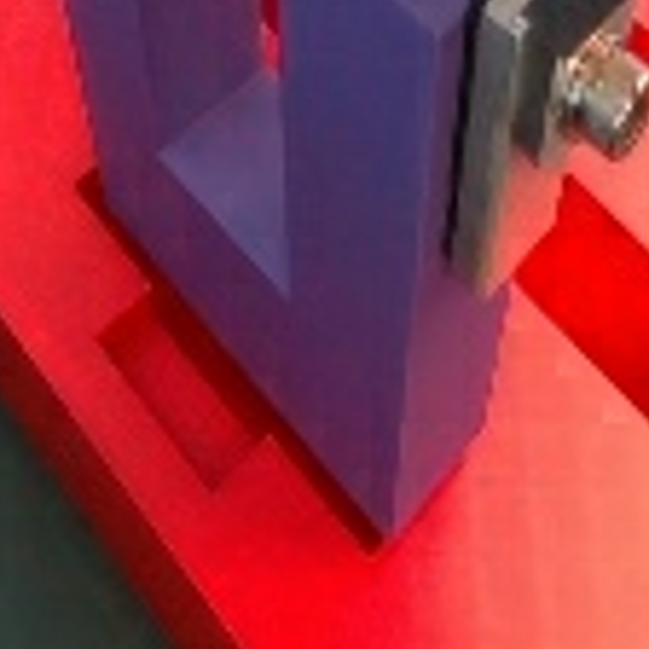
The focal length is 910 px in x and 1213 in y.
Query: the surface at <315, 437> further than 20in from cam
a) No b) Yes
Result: a
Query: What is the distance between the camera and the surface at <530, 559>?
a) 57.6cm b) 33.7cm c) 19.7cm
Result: c
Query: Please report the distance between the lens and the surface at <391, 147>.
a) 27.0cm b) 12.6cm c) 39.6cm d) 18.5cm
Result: b
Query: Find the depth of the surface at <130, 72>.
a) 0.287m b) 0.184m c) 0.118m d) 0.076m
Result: b
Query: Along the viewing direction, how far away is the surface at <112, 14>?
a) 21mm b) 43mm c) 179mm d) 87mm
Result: c
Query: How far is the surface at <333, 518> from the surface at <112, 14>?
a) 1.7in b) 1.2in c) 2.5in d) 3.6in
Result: d
